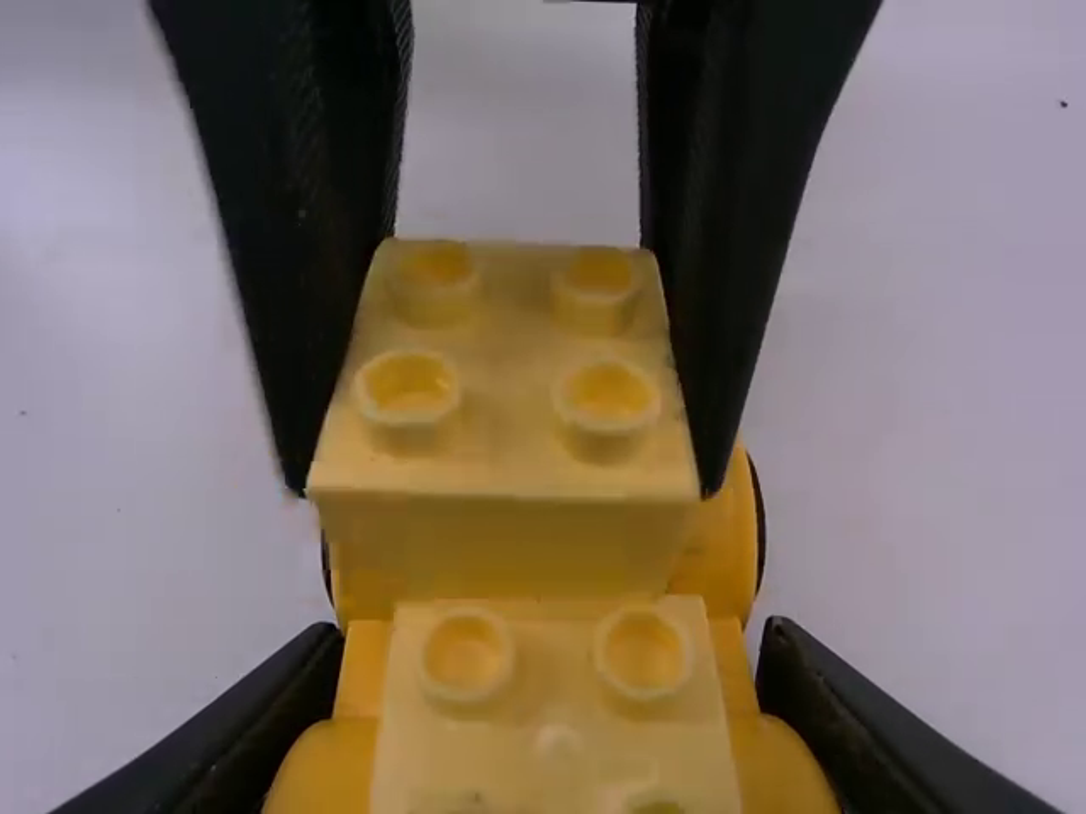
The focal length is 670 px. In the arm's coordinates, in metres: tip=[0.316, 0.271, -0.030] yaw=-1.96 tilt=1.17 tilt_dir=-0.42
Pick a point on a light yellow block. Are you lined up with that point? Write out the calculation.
Light yellow block: at (567, 708)
Spot straight below the gripper: (549, 658)
Error right in the image ≈ -0.001 m
Error up in the image ≈ -0.017 m
Image right, in the arm's axes = (cos(yaw), sin(yaw)) = (cos(-1.96), sin(-1.96)) = (-0.379, -0.925)
Image up, in the arm's axes = (-sin(yaw), cos(yaw)) = (0.925, -0.379)
Move = error right * image right + error up * image up = -0.001 * (-0.379, -0.925) + (-0.017) * (0.925, -0.379) = (-0.015, 0.007) m
New position = tip + move = (0.316, 0.271) + (-0.015, 0.007) = (0.301, 0.278) m
Distance to move = sqrt((-0.015)^2 + 0.007^2) = 0.017 m
Lined up (within 0.02 m)? 0.017 < 0.02, so yes
